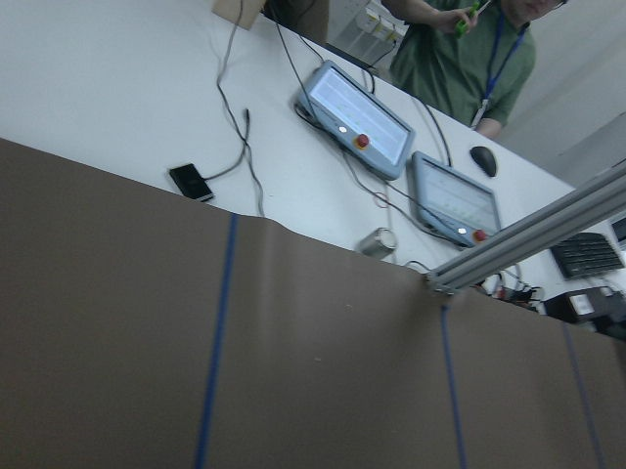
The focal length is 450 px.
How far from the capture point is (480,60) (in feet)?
4.599

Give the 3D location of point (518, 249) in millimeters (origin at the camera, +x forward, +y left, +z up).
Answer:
(659, -299, -19)

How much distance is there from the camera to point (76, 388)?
424 millimetres

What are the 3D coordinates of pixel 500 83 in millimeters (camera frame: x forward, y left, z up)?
(1446, -597, 488)

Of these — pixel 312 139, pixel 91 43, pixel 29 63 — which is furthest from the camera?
pixel 312 139

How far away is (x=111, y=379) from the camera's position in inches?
17.47

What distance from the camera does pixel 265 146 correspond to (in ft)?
2.814

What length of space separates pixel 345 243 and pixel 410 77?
2.853ft

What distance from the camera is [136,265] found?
0.512 meters

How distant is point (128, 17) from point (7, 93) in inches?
11.82

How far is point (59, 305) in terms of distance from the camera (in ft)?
1.469

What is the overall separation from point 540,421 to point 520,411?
0.055 meters

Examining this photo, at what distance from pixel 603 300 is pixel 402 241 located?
0.594 m

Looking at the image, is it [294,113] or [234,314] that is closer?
[234,314]

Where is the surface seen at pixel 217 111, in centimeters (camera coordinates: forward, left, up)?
(82.7, 17.4, 22.7)

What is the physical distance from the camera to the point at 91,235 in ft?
1.635

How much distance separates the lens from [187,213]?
1.903 feet

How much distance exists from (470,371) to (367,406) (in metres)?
0.246

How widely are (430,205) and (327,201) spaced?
296 mm

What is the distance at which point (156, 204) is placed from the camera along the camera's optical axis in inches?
22.07

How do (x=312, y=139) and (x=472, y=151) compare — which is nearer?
(x=312, y=139)

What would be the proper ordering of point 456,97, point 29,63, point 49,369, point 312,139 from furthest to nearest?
1. point 456,97
2. point 312,139
3. point 29,63
4. point 49,369

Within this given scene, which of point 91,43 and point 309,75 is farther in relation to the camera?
point 309,75
